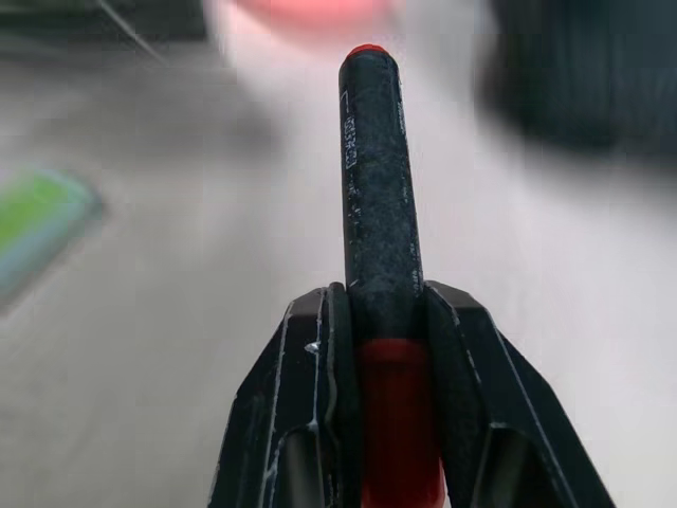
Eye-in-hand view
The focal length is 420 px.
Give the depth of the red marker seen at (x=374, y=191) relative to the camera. 0.098 meters
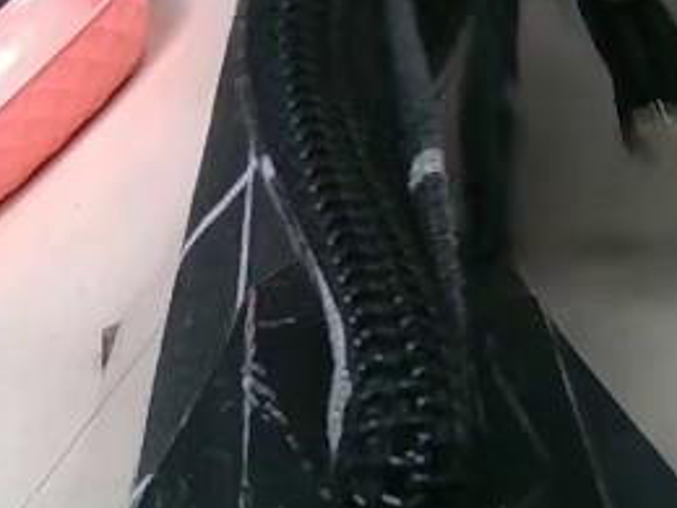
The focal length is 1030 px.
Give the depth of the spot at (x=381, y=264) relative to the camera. 0.068 meters
